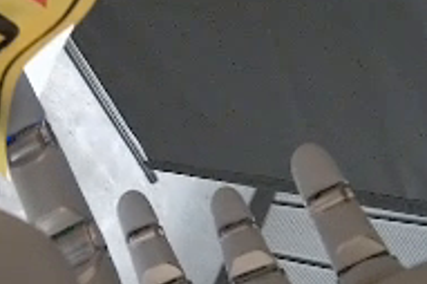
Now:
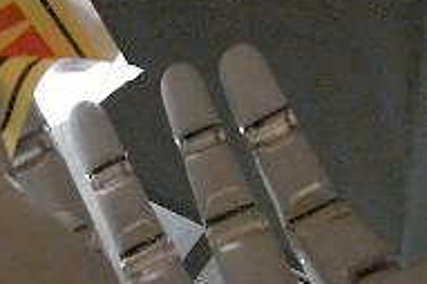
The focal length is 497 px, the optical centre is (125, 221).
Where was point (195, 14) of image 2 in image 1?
out of view
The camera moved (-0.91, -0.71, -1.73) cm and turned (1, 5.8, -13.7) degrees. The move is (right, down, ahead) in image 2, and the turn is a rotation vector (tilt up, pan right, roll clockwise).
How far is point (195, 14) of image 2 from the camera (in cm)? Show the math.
Same point in image 1: out of view, so can't triangulate
Depth ≈ 66.2 cm
